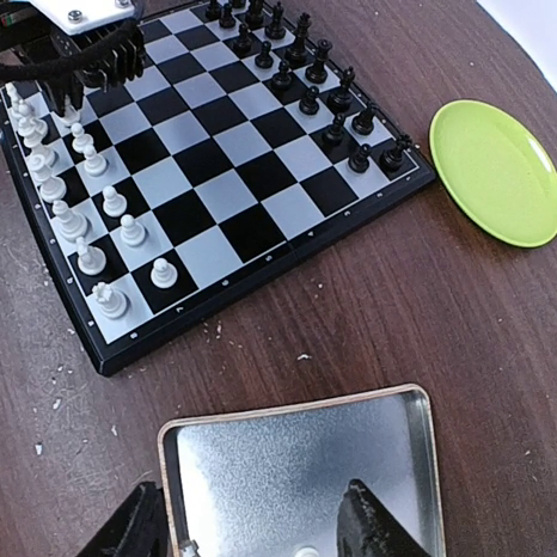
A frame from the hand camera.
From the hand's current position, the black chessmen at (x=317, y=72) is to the right.
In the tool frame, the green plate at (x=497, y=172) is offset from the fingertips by 224 mm right, 56 mm up and 259 mm forward.
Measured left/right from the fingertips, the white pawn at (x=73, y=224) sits 112 mm left.
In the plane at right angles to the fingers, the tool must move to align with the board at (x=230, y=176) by 13 mm left and 46 mm up.
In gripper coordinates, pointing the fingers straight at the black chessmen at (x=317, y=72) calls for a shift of 57 mm right and 126 mm up.
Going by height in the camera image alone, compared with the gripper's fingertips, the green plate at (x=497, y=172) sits higher.
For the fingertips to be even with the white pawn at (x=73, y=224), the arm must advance 174 mm.
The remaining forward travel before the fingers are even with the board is 213 mm.
